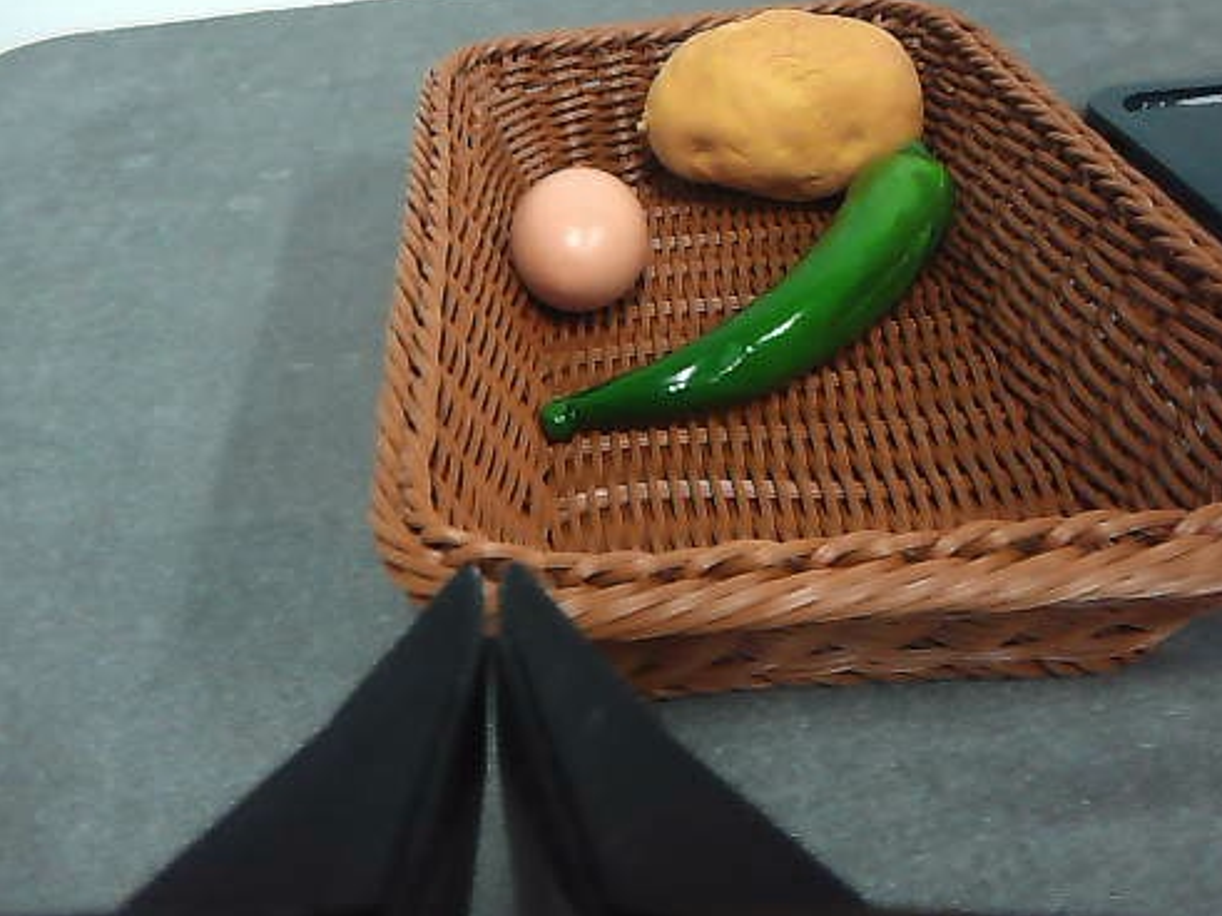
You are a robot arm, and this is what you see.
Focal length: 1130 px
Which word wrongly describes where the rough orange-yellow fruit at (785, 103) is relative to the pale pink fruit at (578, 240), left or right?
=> Left
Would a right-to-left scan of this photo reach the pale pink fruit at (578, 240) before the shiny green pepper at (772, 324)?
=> No
